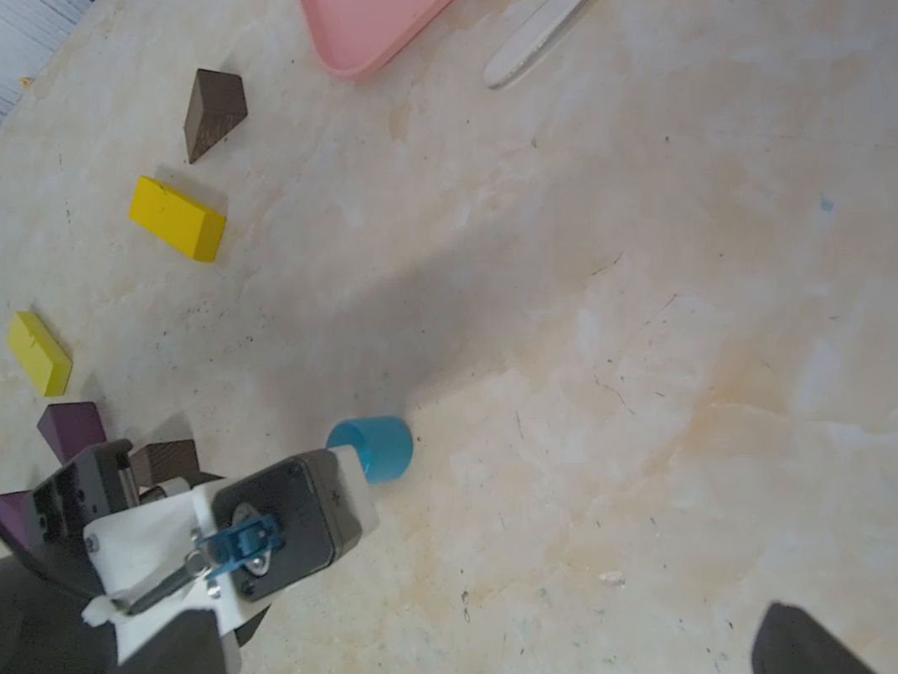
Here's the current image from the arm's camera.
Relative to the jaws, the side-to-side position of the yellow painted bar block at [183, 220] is 20.3 centimetres to the left.
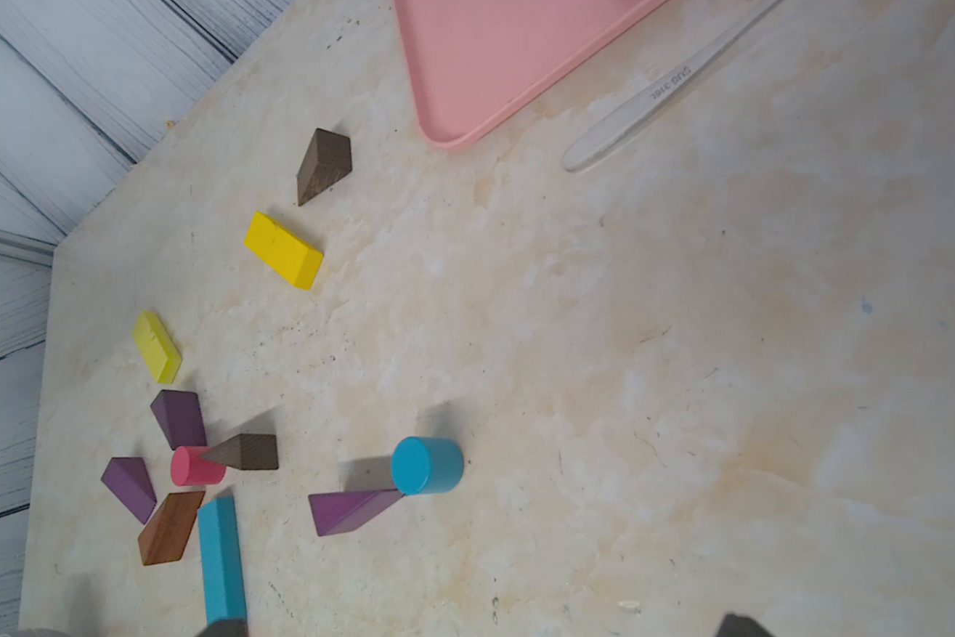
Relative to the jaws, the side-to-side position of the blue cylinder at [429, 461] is 3.1 centimetres to the left.
